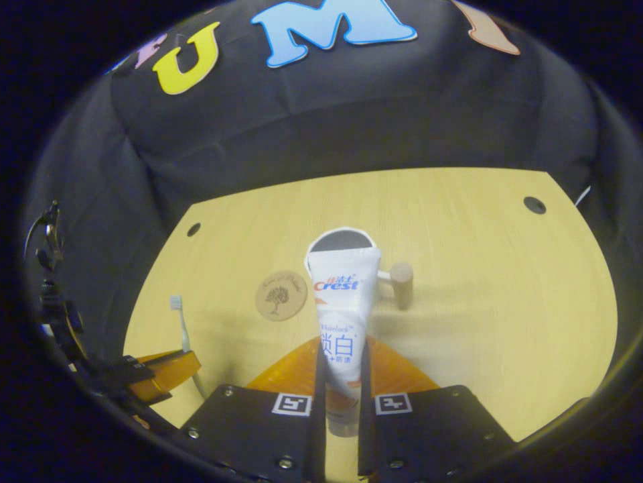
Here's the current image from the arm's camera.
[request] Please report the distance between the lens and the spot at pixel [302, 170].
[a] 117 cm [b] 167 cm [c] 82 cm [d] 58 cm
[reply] [d] 58 cm
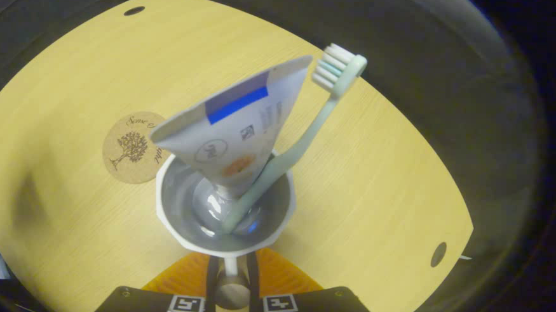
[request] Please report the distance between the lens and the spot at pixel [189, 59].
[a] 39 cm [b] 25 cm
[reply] [b] 25 cm
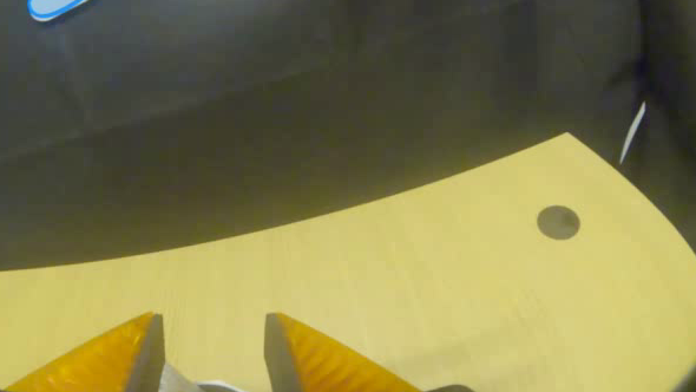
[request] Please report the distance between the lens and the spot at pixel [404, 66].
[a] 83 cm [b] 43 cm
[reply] [b] 43 cm
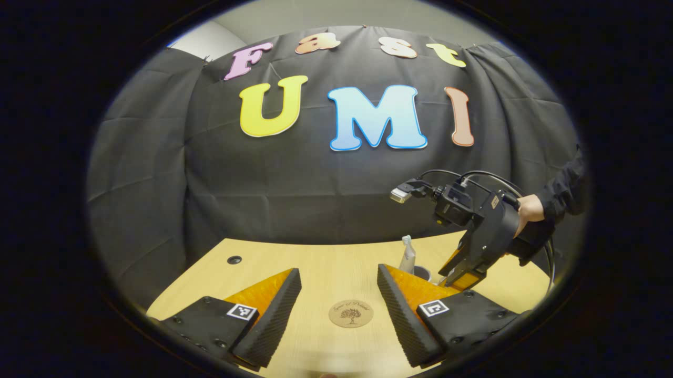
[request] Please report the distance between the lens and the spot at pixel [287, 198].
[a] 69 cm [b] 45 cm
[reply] [a] 69 cm
